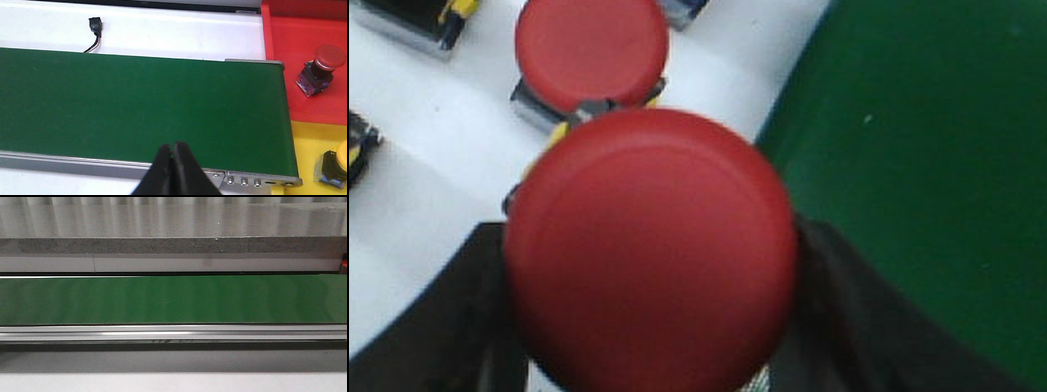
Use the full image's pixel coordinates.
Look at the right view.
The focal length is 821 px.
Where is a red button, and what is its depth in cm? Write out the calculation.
Pixel: (652, 257)
Endpoints: (513, 289), (795, 233)
Size in the image = sqrt((795 - 513)^2 + (289 - 233)^2) = 288 px
Actual size: about 3.9 cm
Distance from the camera = focal length * actual size / size in the image = 821 * 3.9 / 288 = 11.1 cm
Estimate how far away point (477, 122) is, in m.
0.27
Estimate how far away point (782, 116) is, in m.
0.21
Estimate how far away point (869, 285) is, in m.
0.10
